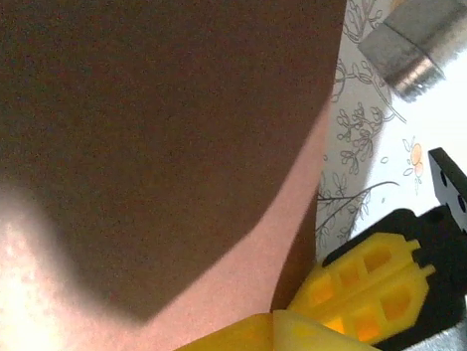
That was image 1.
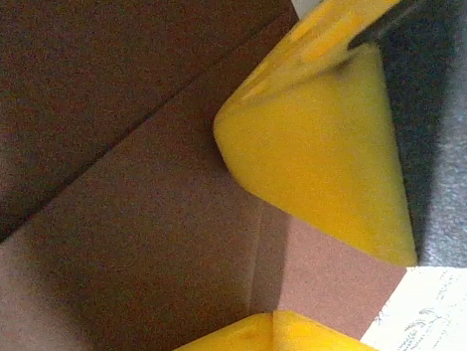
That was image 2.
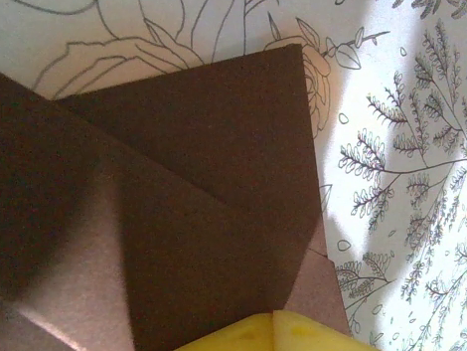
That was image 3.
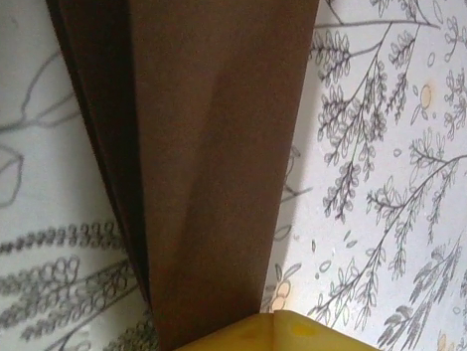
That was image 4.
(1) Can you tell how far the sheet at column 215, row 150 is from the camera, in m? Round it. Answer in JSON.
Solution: {"estimate_m": 0.08}
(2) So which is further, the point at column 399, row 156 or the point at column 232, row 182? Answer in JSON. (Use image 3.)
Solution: {"estimate": "point at column 399, row 156"}
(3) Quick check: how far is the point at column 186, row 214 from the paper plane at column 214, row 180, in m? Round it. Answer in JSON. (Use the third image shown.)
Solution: {"estimate_m": 0.01}
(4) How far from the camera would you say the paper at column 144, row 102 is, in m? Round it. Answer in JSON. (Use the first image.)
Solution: {"estimate_m": 0.10}
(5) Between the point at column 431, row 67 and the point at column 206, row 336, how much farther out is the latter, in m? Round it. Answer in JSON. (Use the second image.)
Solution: {"estimate_m": 0.04}
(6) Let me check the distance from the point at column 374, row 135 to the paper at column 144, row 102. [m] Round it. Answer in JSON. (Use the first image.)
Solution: {"estimate_m": 0.11}
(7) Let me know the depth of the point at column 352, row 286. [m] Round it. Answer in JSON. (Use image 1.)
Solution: {"estimate_m": 0.12}
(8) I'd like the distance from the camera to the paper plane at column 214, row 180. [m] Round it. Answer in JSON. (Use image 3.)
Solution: {"estimate_m": 0.08}
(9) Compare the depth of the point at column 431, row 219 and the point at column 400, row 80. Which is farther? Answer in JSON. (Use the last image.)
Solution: {"estimate": "point at column 431, row 219"}
